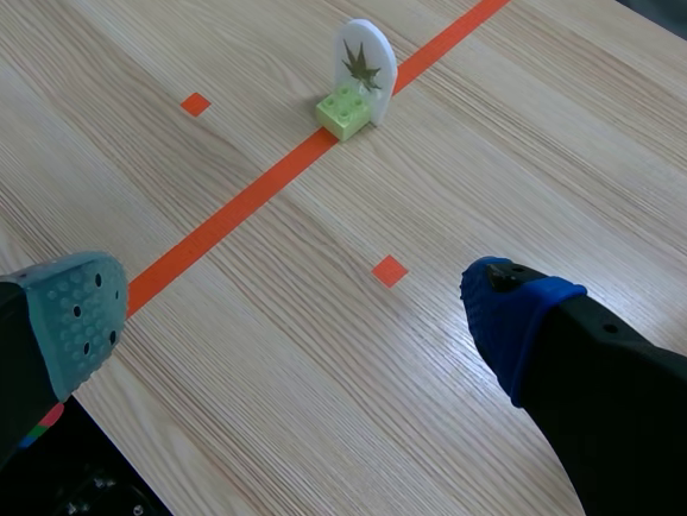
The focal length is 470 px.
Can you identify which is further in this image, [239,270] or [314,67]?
[314,67]

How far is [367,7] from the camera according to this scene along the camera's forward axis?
452 mm

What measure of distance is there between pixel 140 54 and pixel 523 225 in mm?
362

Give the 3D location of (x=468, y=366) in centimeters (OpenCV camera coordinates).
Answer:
(8.5, 7.4, 31.6)

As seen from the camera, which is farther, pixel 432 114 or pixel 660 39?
pixel 660 39

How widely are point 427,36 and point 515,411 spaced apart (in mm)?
342

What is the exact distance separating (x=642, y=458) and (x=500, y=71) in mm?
423

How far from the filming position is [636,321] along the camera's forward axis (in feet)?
1.106

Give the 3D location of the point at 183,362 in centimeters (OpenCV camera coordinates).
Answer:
(-10.6, 6.9, 30.5)

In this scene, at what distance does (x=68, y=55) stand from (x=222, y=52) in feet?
0.447

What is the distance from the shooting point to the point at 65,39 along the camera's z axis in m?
0.413

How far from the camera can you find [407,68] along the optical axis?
42.3cm

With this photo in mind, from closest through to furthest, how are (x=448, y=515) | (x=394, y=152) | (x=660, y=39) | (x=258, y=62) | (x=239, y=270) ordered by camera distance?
1. (x=448, y=515)
2. (x=239, y=270)
3. (x=394, y=152)
4. (x=258, y=62)
5. (x=660, y=39)

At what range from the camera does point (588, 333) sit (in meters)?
0.080

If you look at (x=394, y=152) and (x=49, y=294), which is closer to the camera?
(x=49, y=294)

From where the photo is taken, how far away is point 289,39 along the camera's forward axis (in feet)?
1.407

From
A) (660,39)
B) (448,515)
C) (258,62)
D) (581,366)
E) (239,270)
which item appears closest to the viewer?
(581,366)

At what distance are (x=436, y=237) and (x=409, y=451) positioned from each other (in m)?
0.154

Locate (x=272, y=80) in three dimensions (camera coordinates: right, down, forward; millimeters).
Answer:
(-62, -156, 408)

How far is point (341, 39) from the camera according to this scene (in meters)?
0.334

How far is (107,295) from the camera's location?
10.8cm

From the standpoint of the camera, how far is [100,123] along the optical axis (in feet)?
1.241

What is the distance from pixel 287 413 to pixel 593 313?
0.243m
